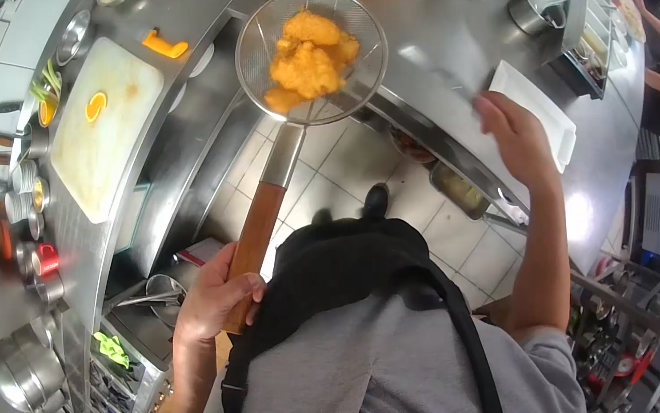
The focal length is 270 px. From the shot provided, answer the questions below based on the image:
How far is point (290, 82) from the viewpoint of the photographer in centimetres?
37.6

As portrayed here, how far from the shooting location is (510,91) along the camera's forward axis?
0.40 m

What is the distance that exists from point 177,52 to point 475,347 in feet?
2.14

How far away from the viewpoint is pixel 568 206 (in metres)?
0.50

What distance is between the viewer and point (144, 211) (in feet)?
2.84

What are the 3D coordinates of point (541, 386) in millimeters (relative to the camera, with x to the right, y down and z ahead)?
(177, 148, 138)

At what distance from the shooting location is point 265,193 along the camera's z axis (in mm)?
344

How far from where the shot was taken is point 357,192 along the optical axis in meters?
1.30

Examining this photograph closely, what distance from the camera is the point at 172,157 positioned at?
86.3 cm

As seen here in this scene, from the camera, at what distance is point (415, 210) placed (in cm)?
129.2

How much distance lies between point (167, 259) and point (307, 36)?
3.329 feet

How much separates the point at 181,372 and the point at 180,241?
0.97m

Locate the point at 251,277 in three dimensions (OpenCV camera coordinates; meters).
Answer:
(-0.090, 0.082, 0.301)

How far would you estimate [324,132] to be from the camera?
1261mm

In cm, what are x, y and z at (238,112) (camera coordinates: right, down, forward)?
(-41.4, -42.6, 114.7)
